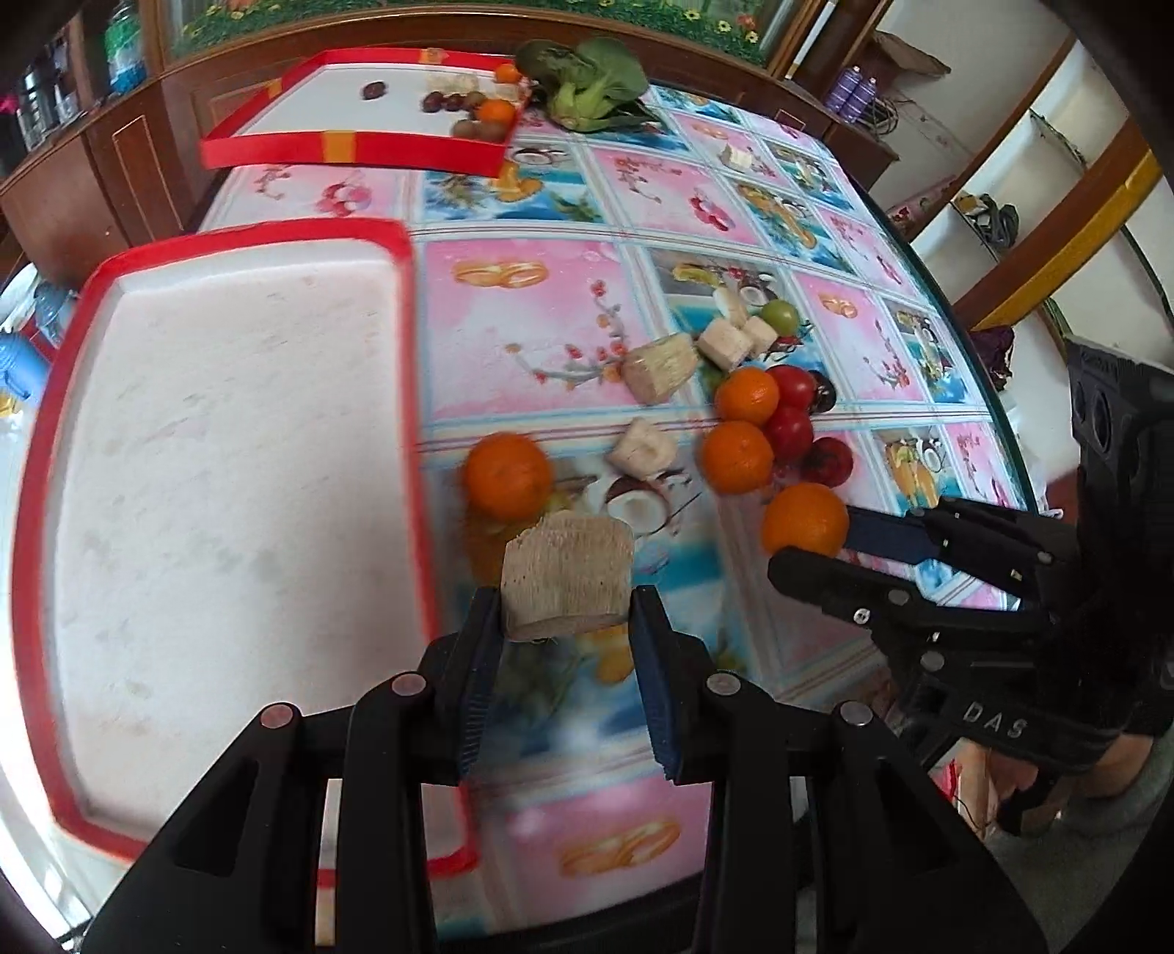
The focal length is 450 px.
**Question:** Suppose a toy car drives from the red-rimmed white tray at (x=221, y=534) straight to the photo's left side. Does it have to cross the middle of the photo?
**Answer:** no

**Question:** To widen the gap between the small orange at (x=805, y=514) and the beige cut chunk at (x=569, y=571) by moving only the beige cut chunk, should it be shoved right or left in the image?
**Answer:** left

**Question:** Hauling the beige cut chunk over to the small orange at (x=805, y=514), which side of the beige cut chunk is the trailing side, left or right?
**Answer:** left

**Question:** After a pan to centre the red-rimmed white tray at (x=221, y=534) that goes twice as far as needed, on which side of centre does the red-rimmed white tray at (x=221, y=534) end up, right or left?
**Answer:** right

